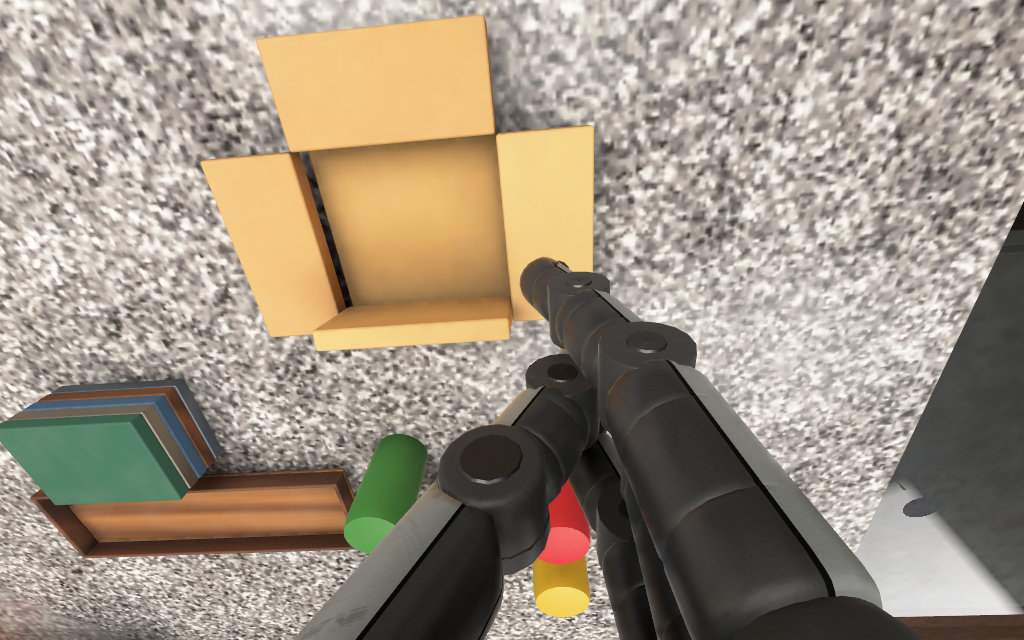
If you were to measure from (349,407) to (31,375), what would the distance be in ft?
0.95

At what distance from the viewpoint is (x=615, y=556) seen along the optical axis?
91mm

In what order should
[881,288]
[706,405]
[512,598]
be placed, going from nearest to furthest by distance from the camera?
[706,405], [881,288], [512,598]

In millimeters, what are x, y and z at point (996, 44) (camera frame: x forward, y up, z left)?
(249, 166, -291)

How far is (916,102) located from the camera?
264 millimetres

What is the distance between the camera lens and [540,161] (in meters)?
0.26

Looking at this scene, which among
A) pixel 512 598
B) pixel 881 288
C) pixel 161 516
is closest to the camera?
pixel 881 288

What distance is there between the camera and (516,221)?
27.6 centimetres

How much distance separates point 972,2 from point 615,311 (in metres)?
0.34

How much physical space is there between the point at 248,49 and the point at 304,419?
0.30 meters

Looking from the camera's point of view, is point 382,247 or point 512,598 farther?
point 512,598

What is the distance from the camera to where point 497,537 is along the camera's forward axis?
0.239ft

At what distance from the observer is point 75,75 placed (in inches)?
10.50

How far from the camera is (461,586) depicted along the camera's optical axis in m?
0.06

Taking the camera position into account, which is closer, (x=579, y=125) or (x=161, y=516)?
(x=579, y=125)

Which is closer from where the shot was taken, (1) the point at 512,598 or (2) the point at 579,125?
(2) the point at 579,125

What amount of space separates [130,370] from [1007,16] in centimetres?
68.7

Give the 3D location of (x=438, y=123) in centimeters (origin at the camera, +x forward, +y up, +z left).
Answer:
(24.9, 11.9, 4.4)

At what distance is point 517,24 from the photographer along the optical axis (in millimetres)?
249

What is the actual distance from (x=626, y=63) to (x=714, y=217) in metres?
0.12

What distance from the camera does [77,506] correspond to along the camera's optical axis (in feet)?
1.47

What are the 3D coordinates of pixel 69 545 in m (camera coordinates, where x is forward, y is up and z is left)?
(0.496, -0.271, 0.531)

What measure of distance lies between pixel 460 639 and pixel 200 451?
1.449 ft
